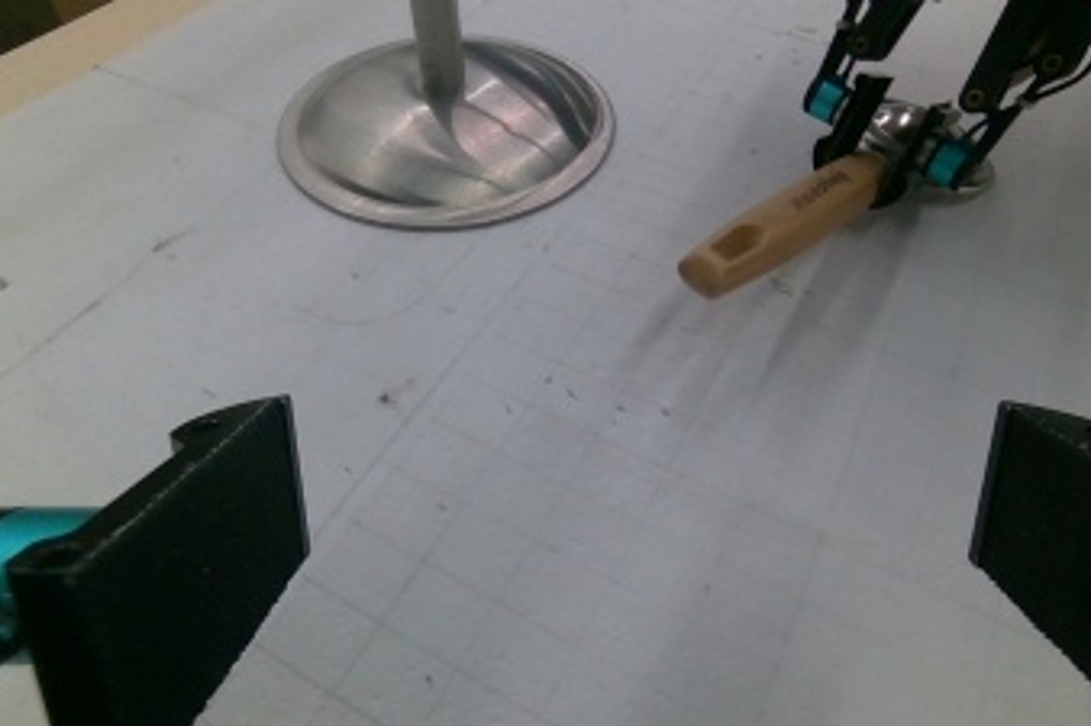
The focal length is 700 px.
Putting the round metal disc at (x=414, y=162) and the wooden handle in a lunchbox without changing their sideways order in the image, on which side does the round metal disc end up: right or left? Answer: Left.
To increase the gap between the round metal disc and the wooden handle by moving only the round metal disc, do I sweep it left or right in the image? Answer: Left.
